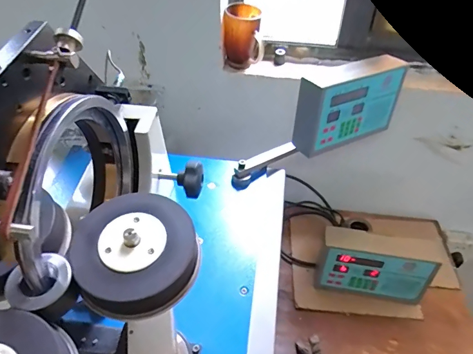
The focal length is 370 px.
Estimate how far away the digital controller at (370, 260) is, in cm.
80.1
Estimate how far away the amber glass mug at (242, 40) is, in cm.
83.1
